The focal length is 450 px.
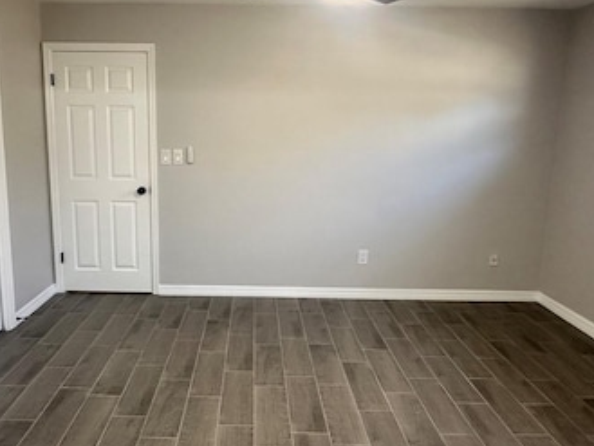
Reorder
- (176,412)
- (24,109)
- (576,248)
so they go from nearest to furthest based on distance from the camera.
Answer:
(176,412), (24,109), (576,248)

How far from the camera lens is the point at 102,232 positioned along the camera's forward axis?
371 centimetres

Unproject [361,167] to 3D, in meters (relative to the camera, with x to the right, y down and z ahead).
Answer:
(0.51, -0.48, 3.79)

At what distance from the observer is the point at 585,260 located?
364cm

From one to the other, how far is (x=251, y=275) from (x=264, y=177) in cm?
85

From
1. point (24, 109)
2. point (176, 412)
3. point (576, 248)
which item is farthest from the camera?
point (576, 248)

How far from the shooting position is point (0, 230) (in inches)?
114

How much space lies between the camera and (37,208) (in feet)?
11.2

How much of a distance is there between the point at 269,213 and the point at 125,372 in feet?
5.56

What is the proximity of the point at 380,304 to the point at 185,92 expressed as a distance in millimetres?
2386

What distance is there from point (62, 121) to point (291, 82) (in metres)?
1.90

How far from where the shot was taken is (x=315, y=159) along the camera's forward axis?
12.3 ft

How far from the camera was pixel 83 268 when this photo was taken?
12.4 ft

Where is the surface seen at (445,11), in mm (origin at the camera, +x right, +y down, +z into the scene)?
(1135, -1666, 3581)

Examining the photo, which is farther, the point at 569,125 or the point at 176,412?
the point at 569,125

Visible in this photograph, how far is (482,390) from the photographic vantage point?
9.11 ft

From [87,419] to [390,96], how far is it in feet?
10.1

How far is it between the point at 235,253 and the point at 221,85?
141 cm

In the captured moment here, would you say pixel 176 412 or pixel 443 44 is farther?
pixel 443 44

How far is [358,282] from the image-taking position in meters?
4.01

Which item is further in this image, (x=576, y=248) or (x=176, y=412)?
(x=576, y=248)

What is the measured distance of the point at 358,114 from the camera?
3693mm

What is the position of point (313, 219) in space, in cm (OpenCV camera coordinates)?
(11, -4, 385)
